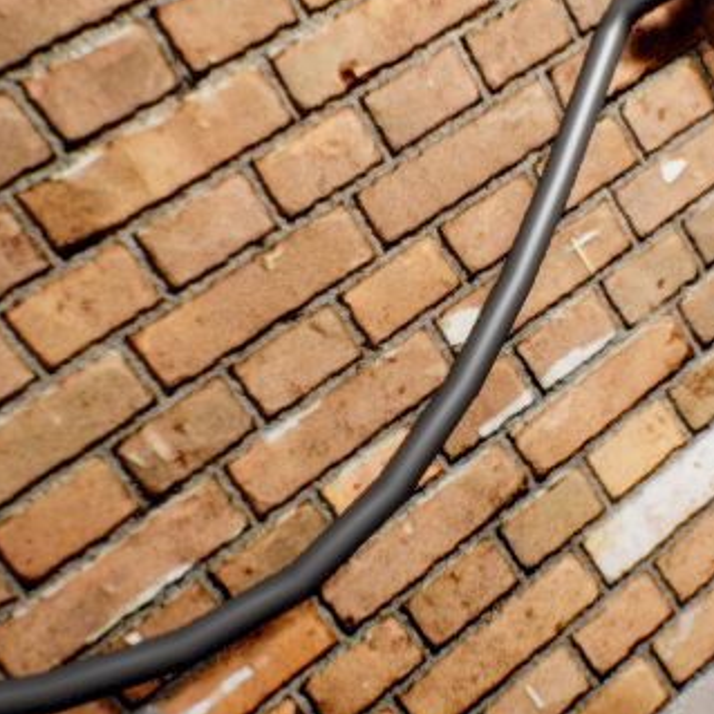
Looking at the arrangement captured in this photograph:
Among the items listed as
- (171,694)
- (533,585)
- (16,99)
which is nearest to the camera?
(16,99)

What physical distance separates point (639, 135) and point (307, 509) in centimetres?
68

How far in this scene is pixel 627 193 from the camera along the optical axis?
0.96 m

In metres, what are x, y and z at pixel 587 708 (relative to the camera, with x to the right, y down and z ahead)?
(0.32, 0.48, 0.96)

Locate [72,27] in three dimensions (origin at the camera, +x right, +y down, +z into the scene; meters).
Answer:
(-0.29, -0.35, 0.79)

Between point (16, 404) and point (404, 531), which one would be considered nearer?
point (16, 404)

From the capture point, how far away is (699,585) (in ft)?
3.23

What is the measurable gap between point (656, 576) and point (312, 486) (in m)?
0.51

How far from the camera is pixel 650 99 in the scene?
3.13 ft

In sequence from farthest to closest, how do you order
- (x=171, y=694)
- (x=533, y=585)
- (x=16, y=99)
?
(x=533, y=585) → (x=171, y=694) → (x=16, y=99)

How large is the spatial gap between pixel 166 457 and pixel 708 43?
3.03ft

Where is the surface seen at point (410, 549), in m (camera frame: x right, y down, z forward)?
(0.07, 0.25, 0.93)

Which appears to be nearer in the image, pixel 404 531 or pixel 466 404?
pixel 466 404

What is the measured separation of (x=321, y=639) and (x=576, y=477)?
1.29 feet

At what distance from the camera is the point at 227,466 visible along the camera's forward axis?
885 millimetres

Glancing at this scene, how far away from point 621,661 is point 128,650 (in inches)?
25.2

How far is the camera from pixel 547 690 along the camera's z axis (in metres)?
0.95

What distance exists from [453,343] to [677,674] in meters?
0.58

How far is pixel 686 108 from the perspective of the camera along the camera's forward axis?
0.97 m

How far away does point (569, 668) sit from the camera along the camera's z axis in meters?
0.96

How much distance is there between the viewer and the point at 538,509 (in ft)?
3.12

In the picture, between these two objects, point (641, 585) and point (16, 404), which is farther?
point (641, 585)

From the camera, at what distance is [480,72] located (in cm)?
90
